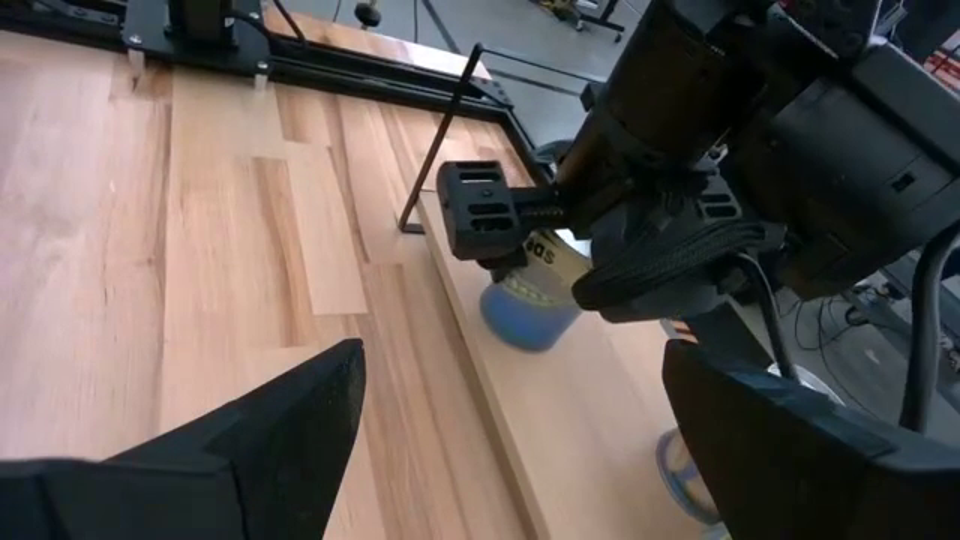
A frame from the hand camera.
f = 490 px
* **the can at column 528, row 312 horizontal offset from tool tip:** 2.4 centimetres to the right.
* **the can at column 528, row 312 forward distance from tips along the tool axis:** 20.3 centimetres.
